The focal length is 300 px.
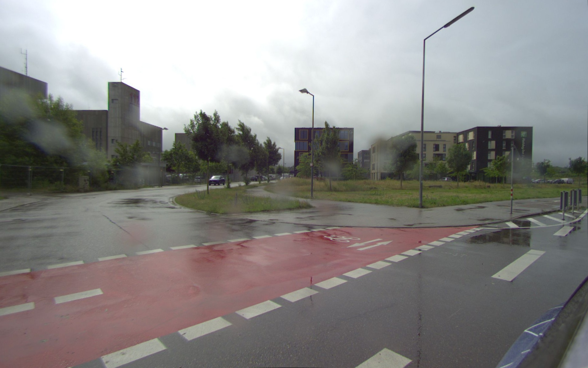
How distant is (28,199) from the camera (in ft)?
60.9

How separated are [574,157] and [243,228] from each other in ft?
256

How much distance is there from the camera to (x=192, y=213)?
43.5ft

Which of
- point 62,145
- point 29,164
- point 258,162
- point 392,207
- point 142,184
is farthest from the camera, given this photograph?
point 258,162

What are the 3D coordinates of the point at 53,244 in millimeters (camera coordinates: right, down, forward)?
(-5341, 1395, 6867)

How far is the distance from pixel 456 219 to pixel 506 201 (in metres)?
10.8

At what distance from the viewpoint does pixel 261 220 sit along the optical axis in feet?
36.3

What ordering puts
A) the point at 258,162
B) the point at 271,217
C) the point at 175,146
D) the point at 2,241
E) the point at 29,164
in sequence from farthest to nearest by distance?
the point at 258,162 > the point at 175,146 > the point at 29,164 > the point at 271,217 > the point at 2,241

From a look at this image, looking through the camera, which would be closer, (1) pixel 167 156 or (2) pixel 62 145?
(2) pixel 62 145

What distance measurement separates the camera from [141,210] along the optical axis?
44.3ft

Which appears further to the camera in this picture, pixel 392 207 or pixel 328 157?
pixel 328 157

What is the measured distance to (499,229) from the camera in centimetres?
920

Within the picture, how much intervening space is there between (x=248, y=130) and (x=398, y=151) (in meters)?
20.7

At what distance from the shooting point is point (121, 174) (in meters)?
35.8

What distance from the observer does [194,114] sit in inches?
925

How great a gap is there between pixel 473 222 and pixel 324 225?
18.0ft

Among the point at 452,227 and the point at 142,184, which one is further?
the point at 142,184

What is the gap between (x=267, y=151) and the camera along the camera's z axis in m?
55.5

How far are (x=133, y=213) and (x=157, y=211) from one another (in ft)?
3.29

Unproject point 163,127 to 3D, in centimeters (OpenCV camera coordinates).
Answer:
(-1614, -647, 3867)

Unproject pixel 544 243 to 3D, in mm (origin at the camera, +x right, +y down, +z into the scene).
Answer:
(5910, 1415, 7073)

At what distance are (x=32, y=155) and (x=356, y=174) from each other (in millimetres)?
59573

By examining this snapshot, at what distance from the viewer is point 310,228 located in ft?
31.0
